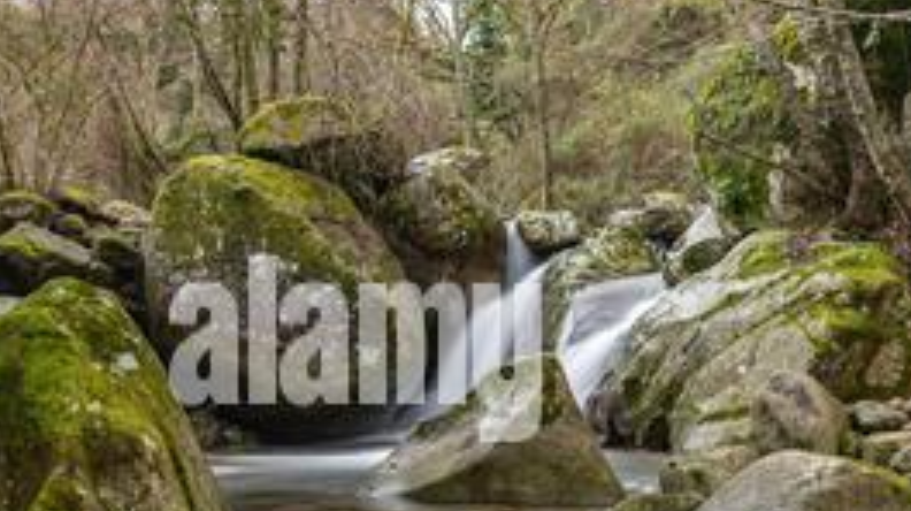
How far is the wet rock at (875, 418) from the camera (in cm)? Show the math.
Edge pixels: (850, 419), (908, 412)
Physical size: about 33.3 cm
Size in the image = sqrt((908 - 850)^2 + (419 - 412)^2) = 58 px
Focal length: about 1070 px
Depth = focal length * physical size / size in the image = 1070 * 33.3 / 58 = 614.3 cm
